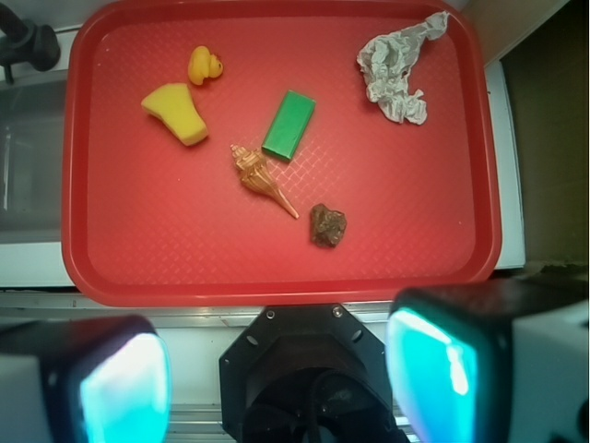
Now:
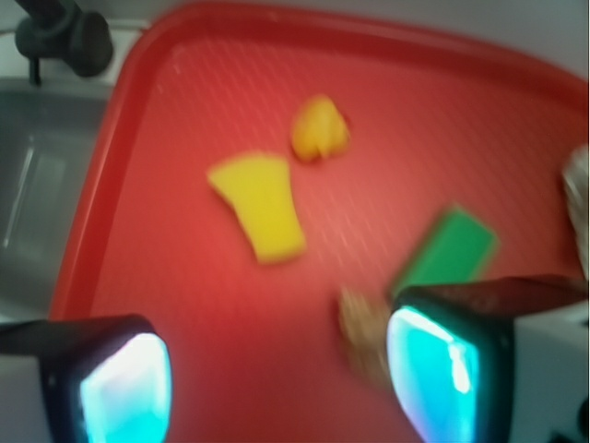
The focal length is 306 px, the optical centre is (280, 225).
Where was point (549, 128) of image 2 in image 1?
[344, 34]
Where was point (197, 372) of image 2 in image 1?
[161, 224]
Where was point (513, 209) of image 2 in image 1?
[326, 86]
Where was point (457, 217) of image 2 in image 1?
[289, 95]
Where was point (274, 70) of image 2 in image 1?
[170, 37]
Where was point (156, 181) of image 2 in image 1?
[110, 120]
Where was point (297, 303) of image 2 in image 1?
[211, 168]
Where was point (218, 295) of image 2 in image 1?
[163, 176]
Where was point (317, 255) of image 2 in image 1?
[217, 138]
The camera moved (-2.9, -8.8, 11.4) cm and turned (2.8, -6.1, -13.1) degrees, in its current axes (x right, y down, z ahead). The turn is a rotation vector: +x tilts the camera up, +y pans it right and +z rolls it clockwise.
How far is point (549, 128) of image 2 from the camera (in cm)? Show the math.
Match in image 1: (344, 34)
Lens distortion: too large to triangulate
Depth: about 16.2 cm
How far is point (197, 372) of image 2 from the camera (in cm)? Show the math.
Match in image 1: (161, 224)
Lens distortion: small
Without the rotation = (161, 224) rotated by (-2.8, 6.1, 13.1) degrees = (198, 216)
Shift in y = 216 - 372 = -156 px
Pixels from centre = 216 - 225 = -9 px
Depth = (focal length * move down - pixels from centre * move ahead) / shift = (306 * (-8.8) - (-9) * 11.4) / (-156) = (-2692.8 - (-102.6)) / (-156) = -2590.2 / (-156) = 16.6 cm
